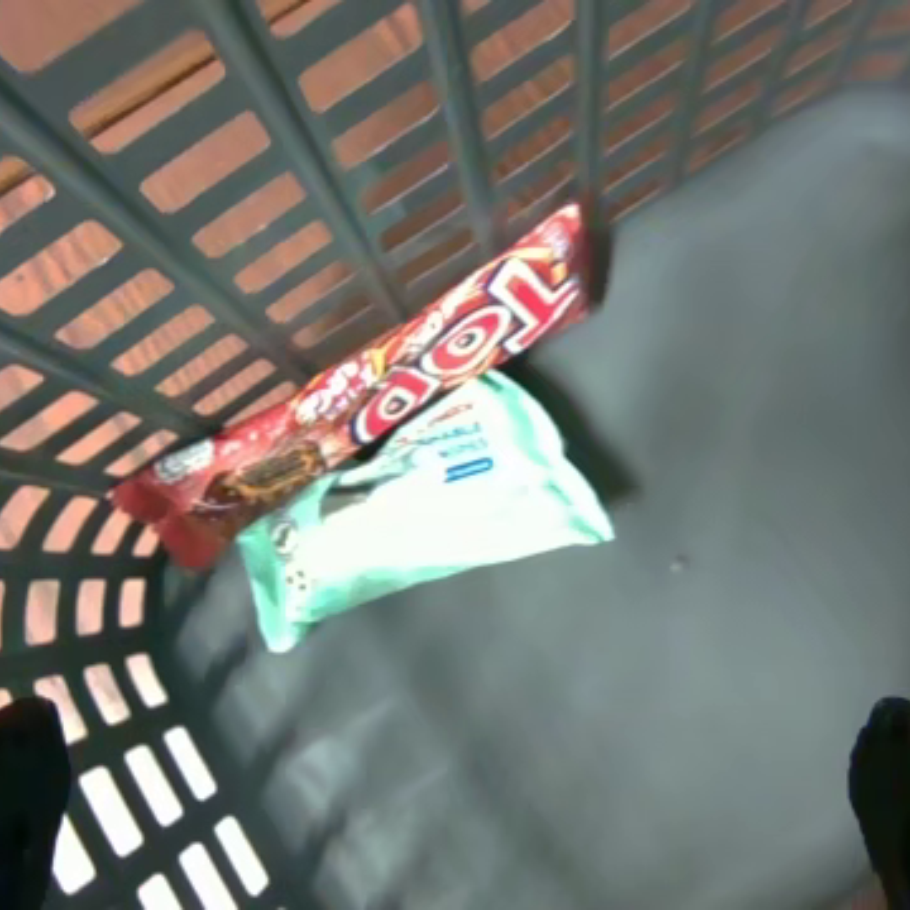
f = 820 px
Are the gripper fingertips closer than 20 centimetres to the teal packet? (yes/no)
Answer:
yes
